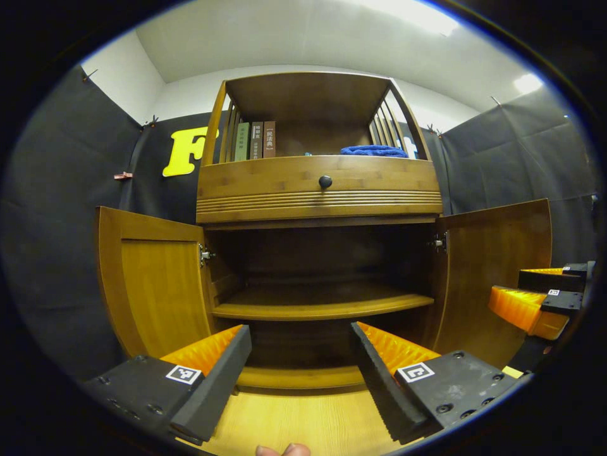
Depth check: is the point at (236, 185) in front of the point at (208, 107) from the camera's point of view? Answer yes or no. -> yes
Which has the lower depth value, the single shelf at (324, 304) or the small dark knob at (325, 182)? -> small dark knob
How far off is the folded blue cloth at (373, 151) from whoever took this picture? Measure in inches. Leave out the unit. -> 18.9
